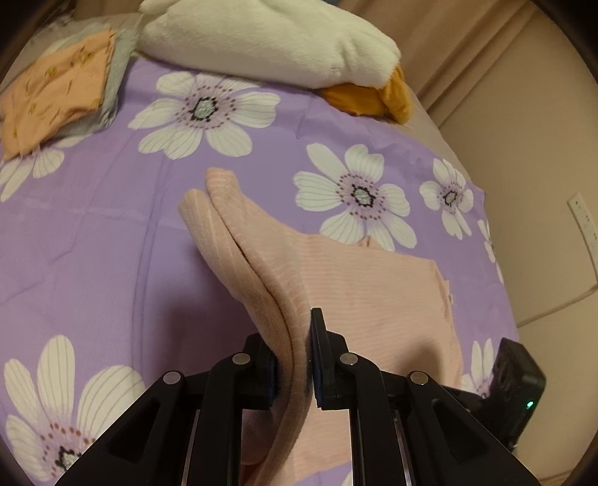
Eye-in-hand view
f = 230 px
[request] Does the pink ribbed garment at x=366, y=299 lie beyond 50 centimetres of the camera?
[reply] No.
